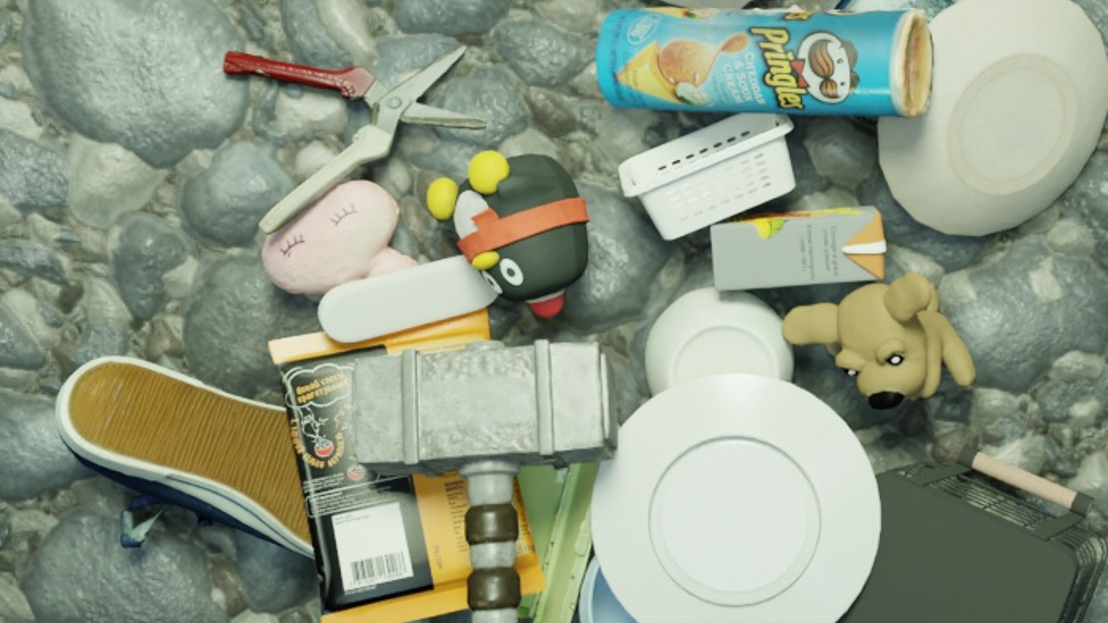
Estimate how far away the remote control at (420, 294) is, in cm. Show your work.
Opposite edges: (320, 324), (489, 277)
Actual size across the line of sight ≈ 13.0 cm
Size in pixels = sqrt((489 - 320)^2 + (324 - 277)^2) = 175 px
Focal length ≈ 1450 px
Depth = focal length * actual size / size in pixels = 1450 * 13.0 / 175 = 107.7 cm
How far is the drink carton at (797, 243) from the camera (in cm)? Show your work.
Opposite edges: (712, 255), (885, 242)
Actual size across the line of sight ≈ 12.8 cm
Size in pixels = sqrt((885 - 712)^2 + (255 - 242)^2) = 173 px
Depth = focal length * actual size / size in pixels = 1450 * 12.8 / 173 = 107.3 cm
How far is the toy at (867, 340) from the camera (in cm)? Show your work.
Opposite edges: (786, 340), (938, 297)
Actual size across the line of sight ≈ 11.6 cm
Size in pixels = sqrt((938 - 786)^2 + (340 - 297)^2) = 158 px
Depth = focal length * actual size / size in pixels = 1450 * 11.6 / 158 = 106.5 cm
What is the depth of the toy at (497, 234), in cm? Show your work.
Opposite edges: (439, 178), (548, 318)
Actual size across the line of sight ≈ 12.8 cm
Size in pixels = sqrt((548 - 439)^2 + (318 - 178)^2) = 177 px
Depth = focal length * actual size / size in pixels = 1450 * 12.8 / 177 = 104.9 cm
